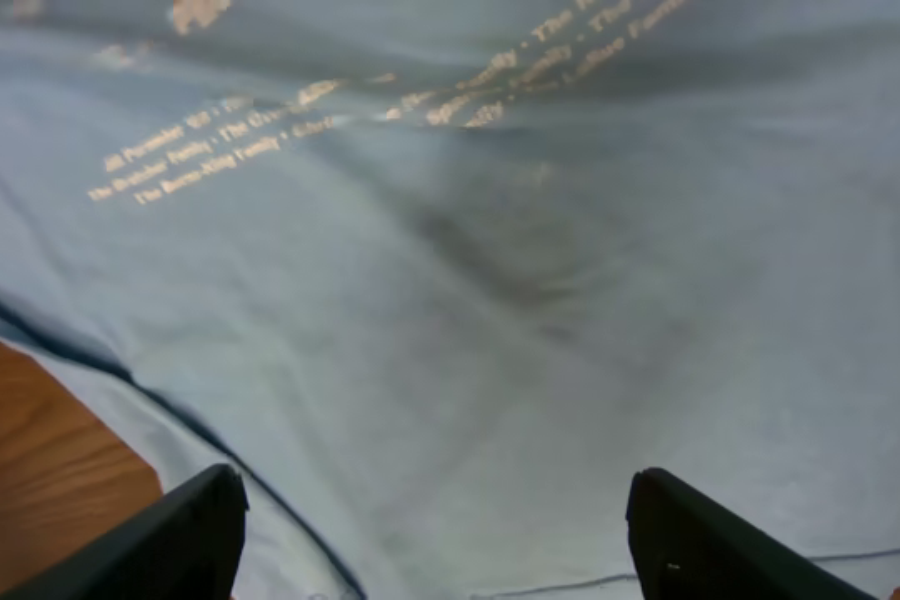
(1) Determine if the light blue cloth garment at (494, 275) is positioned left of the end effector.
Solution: no
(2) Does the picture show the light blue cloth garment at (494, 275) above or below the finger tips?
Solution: above
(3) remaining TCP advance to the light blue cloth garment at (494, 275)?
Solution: roughly 12.1 cm
